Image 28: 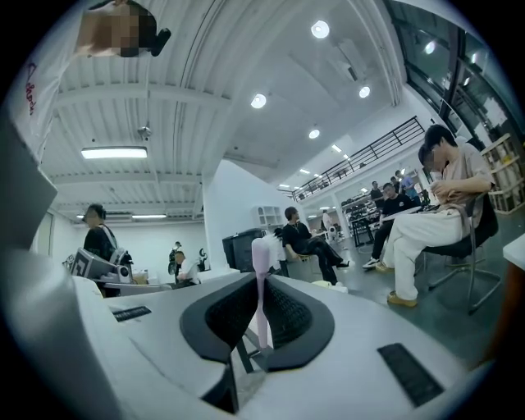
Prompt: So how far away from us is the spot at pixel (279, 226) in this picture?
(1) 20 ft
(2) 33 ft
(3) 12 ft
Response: (3)

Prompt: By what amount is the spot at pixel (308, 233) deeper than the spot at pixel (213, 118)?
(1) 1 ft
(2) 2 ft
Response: (2)

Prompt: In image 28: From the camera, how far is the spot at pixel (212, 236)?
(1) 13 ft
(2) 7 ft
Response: (2)

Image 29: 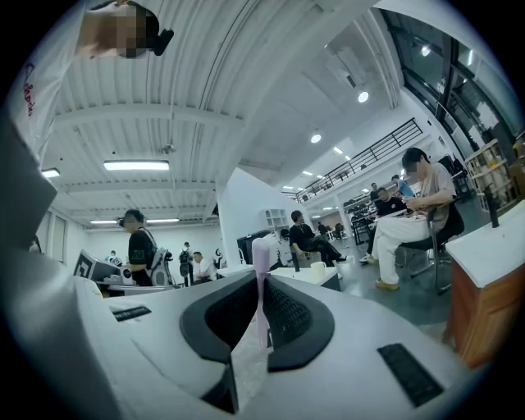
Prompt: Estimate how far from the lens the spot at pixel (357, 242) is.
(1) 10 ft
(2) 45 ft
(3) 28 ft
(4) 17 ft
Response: (1)

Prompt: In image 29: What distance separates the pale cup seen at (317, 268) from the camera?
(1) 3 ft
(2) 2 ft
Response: (2)

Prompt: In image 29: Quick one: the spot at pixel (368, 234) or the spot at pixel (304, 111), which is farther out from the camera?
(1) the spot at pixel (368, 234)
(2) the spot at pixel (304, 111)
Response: (2)

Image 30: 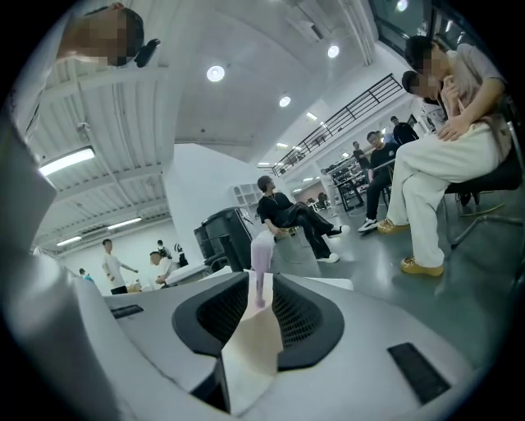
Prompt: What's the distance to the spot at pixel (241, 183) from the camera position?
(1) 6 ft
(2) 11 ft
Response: (2)

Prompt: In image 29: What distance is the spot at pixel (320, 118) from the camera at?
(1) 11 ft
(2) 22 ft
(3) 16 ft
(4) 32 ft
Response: (3)

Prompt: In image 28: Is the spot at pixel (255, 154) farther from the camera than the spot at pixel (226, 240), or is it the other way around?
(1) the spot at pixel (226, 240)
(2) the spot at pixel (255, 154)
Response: (2)

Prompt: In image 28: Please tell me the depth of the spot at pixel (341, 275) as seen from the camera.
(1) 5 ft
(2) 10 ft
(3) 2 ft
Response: (1)

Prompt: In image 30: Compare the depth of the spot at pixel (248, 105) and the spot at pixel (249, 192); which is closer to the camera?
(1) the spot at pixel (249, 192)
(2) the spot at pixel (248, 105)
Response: (1)

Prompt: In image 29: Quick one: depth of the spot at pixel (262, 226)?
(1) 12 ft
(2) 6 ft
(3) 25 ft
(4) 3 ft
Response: (1)

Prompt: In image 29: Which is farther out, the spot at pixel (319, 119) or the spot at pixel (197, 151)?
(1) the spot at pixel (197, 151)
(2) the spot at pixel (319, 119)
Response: (2)

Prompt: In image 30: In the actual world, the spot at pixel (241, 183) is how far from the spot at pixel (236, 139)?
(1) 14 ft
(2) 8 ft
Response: (1)

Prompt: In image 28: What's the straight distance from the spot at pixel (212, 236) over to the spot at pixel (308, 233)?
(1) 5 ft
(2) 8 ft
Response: (1)

